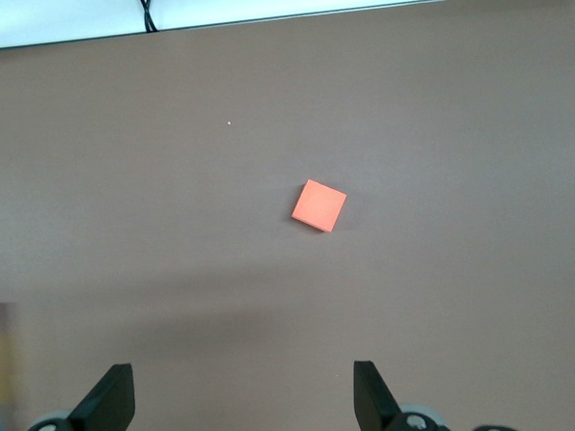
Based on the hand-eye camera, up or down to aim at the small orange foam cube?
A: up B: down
A

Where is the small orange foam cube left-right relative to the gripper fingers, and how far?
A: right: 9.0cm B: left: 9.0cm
A

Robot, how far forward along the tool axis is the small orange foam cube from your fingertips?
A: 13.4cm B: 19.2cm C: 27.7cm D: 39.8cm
D

